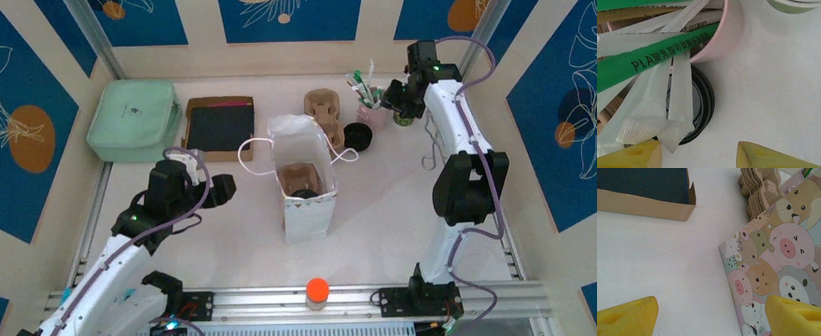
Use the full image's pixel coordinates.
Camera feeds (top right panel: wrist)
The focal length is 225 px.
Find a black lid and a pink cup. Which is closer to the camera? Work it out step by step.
Black lid: pixel (703, 100), depth ≈ 22.6 cm
Pink cup: pixel (718, 32), depth ≈ 14.7 cm
Depths: 14.7 < 22.6
Closer: pink cup
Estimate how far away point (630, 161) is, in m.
0.073
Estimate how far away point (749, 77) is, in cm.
25.4
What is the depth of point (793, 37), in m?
0.236
